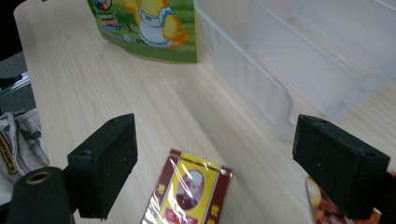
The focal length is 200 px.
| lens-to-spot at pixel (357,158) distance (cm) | 6.4 |
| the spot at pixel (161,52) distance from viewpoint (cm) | 25.0 |
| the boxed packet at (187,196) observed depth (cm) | 16.4 |
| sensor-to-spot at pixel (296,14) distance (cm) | 26.0 |
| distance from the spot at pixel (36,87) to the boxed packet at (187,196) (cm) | 26.1 |
